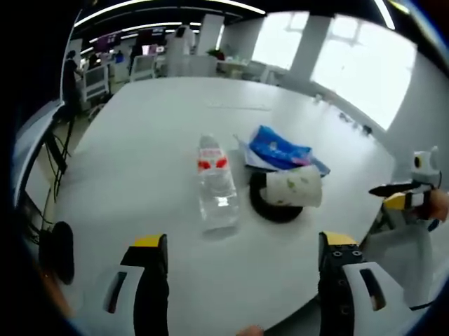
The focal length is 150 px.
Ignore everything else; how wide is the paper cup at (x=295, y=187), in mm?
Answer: ~54 millimetres.
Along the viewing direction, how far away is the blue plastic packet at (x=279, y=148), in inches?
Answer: ~12.7 inches.
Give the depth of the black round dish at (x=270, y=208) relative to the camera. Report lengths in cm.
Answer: ~23.5 centimetres.
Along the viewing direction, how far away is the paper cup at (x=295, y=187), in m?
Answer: ~0.203 metres.
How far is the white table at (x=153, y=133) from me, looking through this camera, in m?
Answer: ~0.320 metres.
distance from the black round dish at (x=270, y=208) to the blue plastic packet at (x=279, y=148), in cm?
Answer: ~14.9 centimetres.
